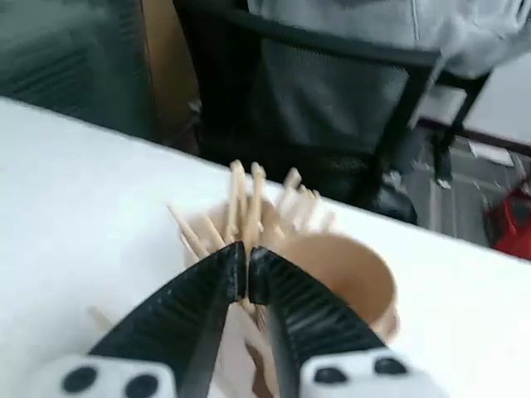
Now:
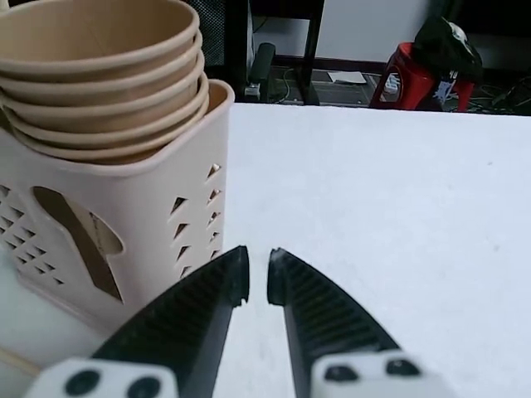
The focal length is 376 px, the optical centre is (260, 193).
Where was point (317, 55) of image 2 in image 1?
[465, 128]
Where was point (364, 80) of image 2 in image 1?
[511, 163]
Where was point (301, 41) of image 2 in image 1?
[452, 109]
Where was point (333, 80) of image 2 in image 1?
[475, 155]
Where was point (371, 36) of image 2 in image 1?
[530, 120]
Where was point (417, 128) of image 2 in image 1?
out of view
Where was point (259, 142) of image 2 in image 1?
[390, 261]
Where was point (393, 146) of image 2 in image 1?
[520, 305]
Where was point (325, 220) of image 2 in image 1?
[434, 365]
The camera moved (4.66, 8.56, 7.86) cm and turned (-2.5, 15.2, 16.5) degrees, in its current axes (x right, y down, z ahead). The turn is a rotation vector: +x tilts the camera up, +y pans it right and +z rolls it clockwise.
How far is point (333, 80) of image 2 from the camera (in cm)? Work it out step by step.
Same point in image 1: (475, 155)
Lens distortion: small
Corrected for the turn = (475, 155) rotated by (2.5, -15.2, -16.5) degrees = (341, 102)
Shift in y = 102 - 80 = 22 px
Pixels from centre = 102 - 193 = -91 px
Depth = (focal length * move down - pixels from centre * move ahead) / shift = (376 * 8.56 - (-91) * 7.86) / 22 = (3218.56 - (-715.26)) / 22 = 3933.82 / 22 = 178.8 cm
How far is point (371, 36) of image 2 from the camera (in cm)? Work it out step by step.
Same point in image 1: (530, 120)
Lens distortion: small
Corrected for the turn = (530, 120) rotated by (2.5, -15.2, -16.5) degrees = (375, 61)
Shift in y = 61 - 36 = 25 px
Pixels from centre = 61 - 193 = -132 px
Depth = (focal length * move down - pixels from centre * move ahead) / shift = (376 * 8.56 - (-132) * 7.86) / 25 = (3218.56 - (-1037.52)) / 25 = 4256.08 / 25 = 170.2 cm
